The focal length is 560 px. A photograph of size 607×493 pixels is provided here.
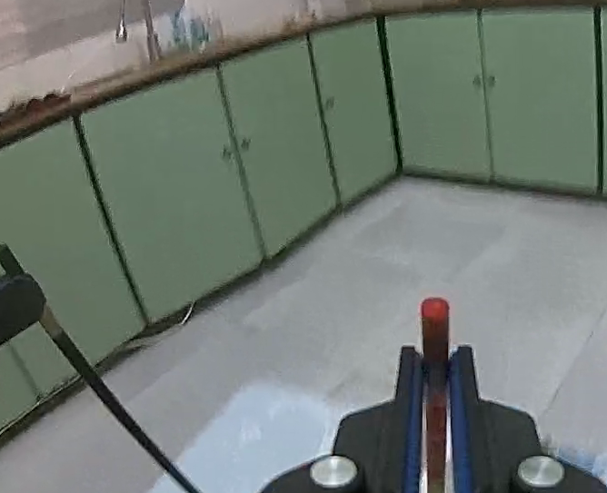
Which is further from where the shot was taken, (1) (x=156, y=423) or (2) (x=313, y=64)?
(2) (x=313, y=64)

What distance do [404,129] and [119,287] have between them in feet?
4.637

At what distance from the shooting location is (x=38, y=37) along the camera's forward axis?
1775 millimetres

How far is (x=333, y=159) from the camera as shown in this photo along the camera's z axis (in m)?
2.182

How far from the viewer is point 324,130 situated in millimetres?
2120

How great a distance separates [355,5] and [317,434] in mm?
2744

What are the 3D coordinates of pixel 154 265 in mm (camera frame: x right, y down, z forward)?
(-474, 61, 1714)

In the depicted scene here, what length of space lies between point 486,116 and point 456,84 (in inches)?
7.07

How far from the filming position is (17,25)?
1.706m

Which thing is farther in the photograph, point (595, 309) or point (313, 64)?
point (313, 64)

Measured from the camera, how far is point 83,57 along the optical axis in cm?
191.7

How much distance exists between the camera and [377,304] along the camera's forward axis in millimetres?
1678

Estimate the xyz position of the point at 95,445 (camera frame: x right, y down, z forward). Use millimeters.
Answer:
(-588, 529, 1380)

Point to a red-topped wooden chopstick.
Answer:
(432, 416)

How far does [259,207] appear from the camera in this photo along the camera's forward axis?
1.937 meters

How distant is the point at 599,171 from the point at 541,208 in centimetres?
26.9

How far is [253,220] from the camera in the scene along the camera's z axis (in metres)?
1.928

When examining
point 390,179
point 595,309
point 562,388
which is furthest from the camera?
point 390,179
